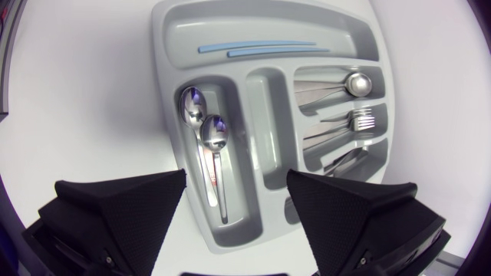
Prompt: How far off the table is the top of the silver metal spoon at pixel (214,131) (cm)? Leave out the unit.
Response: 2.1

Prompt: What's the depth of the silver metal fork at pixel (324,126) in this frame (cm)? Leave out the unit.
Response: 23.9

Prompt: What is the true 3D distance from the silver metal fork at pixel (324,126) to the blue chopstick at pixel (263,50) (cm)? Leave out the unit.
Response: 14.1

